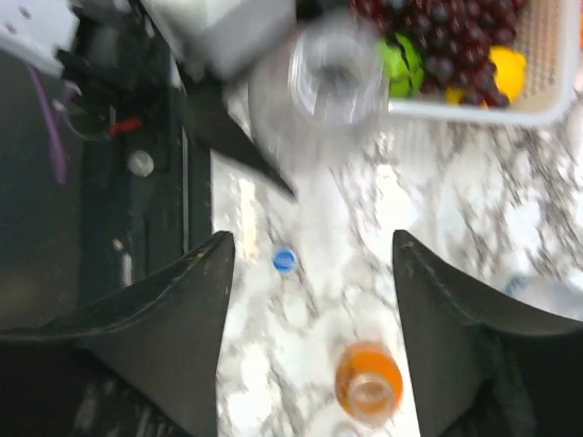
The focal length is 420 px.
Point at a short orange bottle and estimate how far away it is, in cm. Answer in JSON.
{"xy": [367, 373], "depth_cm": 35.6}
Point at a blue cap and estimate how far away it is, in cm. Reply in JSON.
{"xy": [285, 261], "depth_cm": 47.5}
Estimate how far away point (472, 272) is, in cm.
46.6
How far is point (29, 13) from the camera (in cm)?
36.1
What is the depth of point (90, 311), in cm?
8.1
